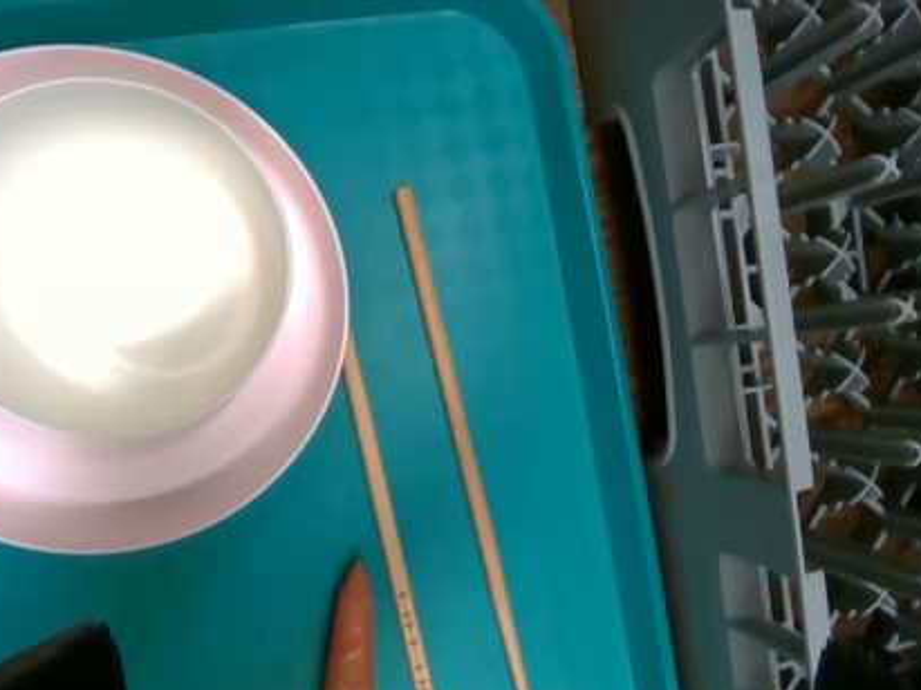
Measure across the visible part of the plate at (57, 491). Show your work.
True size ≈ 18.4 cm
Edges: (73, 48), (73, 552)
Size in the image = 552 − 48 = 504 px
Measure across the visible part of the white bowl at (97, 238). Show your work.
True size ≈ 13.5 cm
Edges: (19, 415), (177, 99)
Size in the image = √((177 − 19)² + (415 − 99)²) = 353 px
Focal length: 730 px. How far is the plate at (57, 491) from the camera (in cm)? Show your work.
Depth = focal length × true size ÷ size in the image = 730 × 18.4 ÷ 504 = 26.7 cm
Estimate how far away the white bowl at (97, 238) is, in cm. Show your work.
Depth = focal length × true size ÷ size in the image = 730 × 13.5 ÷ 353 = 27.9 cm
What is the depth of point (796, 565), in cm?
24.9
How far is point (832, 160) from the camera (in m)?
0.33
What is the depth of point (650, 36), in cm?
27.3
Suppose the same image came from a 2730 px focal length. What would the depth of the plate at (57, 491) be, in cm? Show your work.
Depth = focal length × true size ÷ size in the image = 2730 × 18.4 ÷ 504 = 99.7 cm
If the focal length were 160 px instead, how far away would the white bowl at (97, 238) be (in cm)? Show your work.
Depth = focal length × true size ÷ size in the image = 160 × 13.5 ÷ 353 = 6.1 cm
